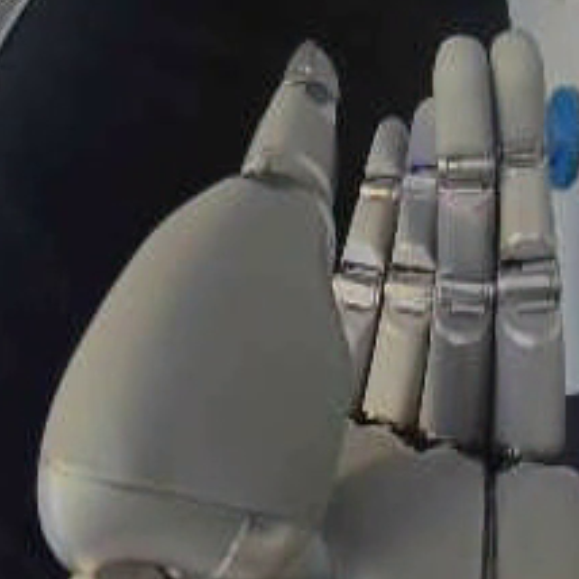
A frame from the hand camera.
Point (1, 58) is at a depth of 101 centimeters.
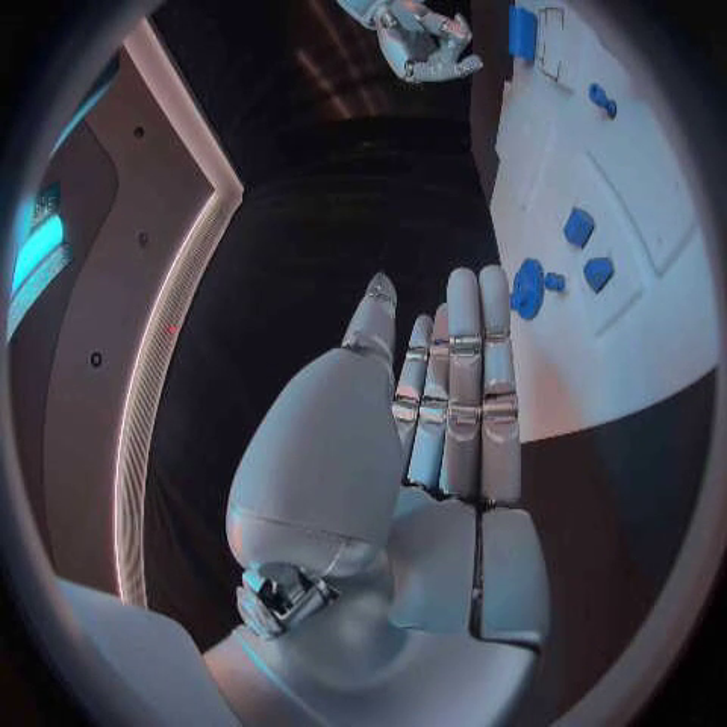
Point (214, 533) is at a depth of 64 centimeters.
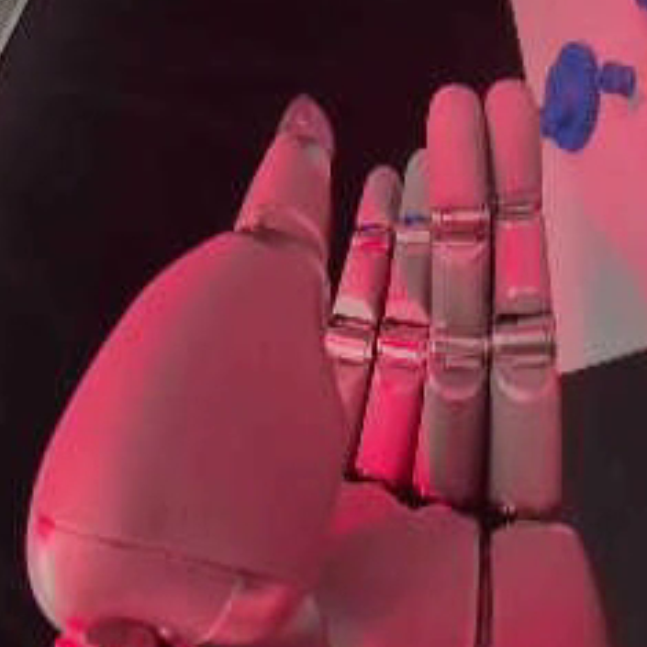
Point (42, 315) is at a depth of 74 centimeters.
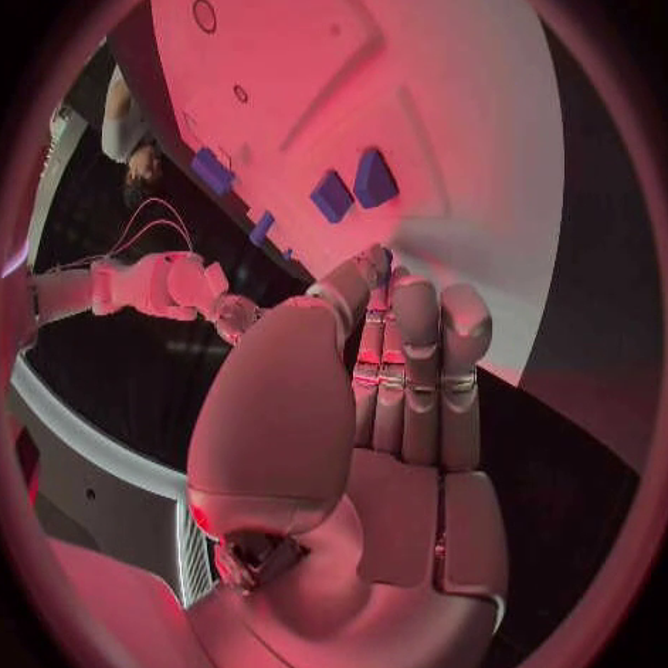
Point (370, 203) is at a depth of 8 centimeters.
